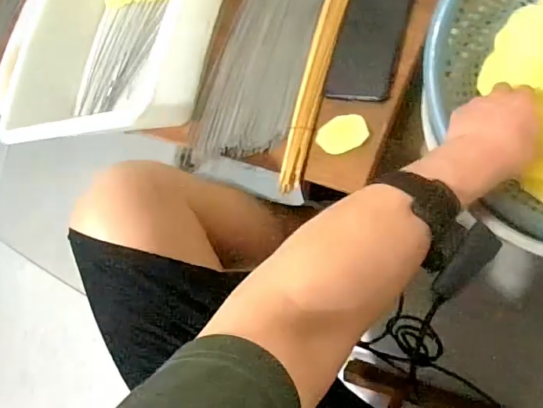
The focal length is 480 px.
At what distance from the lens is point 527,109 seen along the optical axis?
1.280 feet

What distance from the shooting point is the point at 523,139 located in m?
0.37

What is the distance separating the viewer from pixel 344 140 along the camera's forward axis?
1.691 feet

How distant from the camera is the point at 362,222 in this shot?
11.74 inches

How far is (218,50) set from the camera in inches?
24.45

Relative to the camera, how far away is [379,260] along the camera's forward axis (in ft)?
0.98

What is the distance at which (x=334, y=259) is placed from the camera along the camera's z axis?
28.5 cm

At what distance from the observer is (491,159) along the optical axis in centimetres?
35.4
